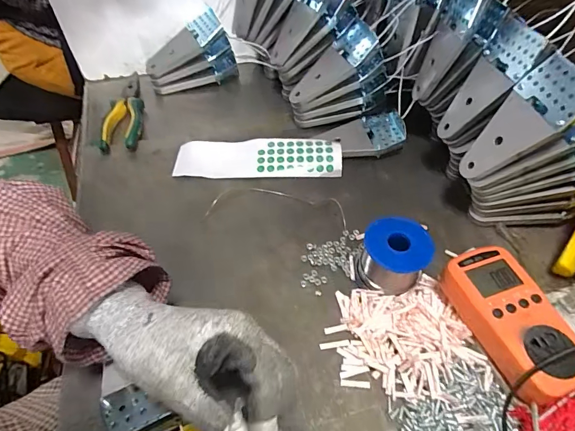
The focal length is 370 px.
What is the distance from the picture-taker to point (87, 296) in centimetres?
25.1

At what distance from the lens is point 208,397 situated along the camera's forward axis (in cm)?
22.8

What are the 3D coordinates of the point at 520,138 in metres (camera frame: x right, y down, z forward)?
(0.230, -0.076, 0.366)

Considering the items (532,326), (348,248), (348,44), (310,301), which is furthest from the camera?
(348,44)

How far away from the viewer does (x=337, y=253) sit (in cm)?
42.1

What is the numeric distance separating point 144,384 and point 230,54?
0.523m

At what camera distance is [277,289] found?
1.285 feet

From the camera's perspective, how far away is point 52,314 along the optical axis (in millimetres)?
256

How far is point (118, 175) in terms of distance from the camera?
0.495 meters

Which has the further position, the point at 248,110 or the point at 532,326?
the point at 248,110

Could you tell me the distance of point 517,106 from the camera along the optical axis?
374 mm

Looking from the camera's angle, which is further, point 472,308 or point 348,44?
point 348,44

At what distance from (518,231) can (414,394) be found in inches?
10.10

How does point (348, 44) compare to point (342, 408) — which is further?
point (348, 44)

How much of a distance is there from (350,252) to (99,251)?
0.835 feet

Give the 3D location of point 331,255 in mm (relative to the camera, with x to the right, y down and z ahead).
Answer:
(49, 45, 419)

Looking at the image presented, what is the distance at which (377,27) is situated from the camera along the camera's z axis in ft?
1.618

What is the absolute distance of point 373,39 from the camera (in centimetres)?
49.0

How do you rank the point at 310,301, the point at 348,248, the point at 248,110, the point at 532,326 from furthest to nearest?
the point at 248,110 > the point at 348,248 > the point at 310,301 > the point at 532,326

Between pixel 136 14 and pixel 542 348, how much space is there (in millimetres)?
654

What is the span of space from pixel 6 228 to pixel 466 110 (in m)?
0.471

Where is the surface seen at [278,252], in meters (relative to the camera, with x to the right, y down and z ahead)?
(-0.010, 0.042, 0.420)

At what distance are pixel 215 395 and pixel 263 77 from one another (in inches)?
21.40
